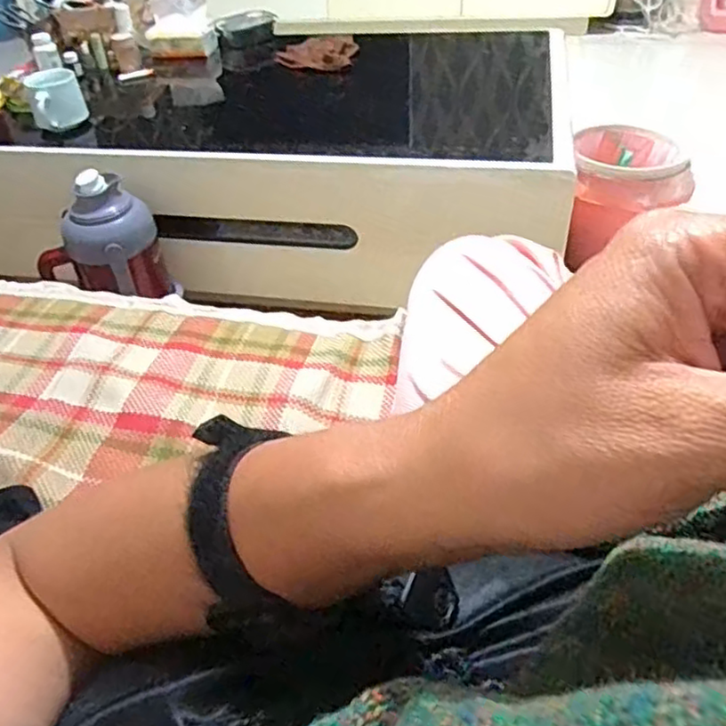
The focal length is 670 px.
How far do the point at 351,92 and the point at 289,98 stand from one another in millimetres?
152

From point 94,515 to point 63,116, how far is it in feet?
3.928

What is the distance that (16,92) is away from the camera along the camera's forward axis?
4.454 ft

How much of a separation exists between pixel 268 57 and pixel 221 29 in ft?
0.563

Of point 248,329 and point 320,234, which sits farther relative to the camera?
point 320,234

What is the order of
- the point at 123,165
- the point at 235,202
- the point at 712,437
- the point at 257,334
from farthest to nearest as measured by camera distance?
the point at 235,202, the point at 123,165, the point at 257,334, the point at 712,437

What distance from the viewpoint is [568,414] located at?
0.465 feet

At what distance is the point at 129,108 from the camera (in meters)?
1.675

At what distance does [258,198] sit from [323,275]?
234mm

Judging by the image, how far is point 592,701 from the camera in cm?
13.2

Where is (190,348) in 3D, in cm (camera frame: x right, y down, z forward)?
(-18.8, -1.7, 71.8)

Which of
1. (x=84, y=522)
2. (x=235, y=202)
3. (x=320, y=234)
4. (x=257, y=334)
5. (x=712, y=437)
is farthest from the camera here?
(x=320, y=234)

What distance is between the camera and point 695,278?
0.475 ft

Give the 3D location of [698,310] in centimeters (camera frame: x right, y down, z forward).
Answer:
(7.0, -1.2, 14.4)

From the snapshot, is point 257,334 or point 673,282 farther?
point 257,334

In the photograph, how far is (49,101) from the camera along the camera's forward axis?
1.190 meters

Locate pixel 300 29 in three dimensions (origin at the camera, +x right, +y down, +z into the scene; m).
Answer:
(-0.153, -0.810, 1.561)

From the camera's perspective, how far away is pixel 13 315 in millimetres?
766

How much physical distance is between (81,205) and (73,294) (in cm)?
35.7

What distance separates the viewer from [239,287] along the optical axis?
138.7 cm

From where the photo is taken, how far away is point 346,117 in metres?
1.534

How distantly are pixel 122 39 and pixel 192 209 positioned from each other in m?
0.551

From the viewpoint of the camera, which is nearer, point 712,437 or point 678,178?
point 712,437
